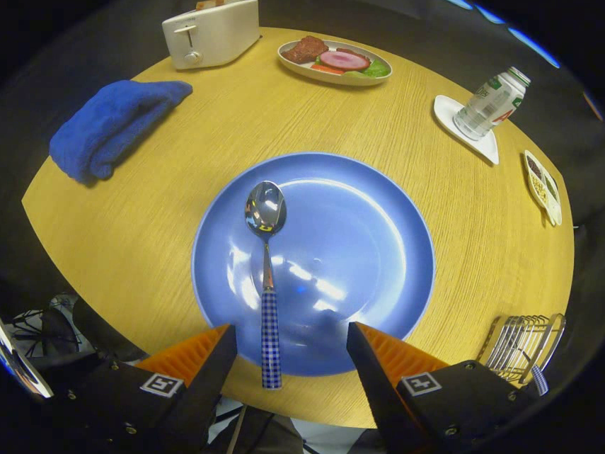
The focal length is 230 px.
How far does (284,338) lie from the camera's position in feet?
0.560

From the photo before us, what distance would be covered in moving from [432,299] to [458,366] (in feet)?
0.491

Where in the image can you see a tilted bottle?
[489, 104]

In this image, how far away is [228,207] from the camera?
18.9 cm

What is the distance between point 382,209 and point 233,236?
0.462 ft

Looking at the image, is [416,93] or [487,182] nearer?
[487,182]

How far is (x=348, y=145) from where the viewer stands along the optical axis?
0.254 metres

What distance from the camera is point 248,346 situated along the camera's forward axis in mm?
155

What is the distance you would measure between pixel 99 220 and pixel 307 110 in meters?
0.308

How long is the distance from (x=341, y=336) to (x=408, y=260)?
9.9 cm

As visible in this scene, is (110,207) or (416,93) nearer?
(110,207)

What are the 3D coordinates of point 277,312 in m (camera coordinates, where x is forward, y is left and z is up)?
(0.180, 0.021, -0.081)

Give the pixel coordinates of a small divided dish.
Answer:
(543, 187)

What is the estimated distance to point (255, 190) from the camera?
19.5 cm

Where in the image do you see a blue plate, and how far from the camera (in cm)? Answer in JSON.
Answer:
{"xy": [361, 258], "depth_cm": 20.2}

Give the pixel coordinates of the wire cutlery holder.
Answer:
[522, 342]

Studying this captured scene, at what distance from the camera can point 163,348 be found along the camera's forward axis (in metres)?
0.164

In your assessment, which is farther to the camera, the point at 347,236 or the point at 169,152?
the point at 169,152

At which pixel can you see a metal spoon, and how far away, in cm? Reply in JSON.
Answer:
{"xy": [265, 258], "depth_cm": 19.4}

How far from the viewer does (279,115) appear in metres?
0.263

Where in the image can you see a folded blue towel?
[112, 126]

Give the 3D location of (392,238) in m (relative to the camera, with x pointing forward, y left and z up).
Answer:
(0.207, -0.085, -0.011)

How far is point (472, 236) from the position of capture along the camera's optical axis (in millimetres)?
231
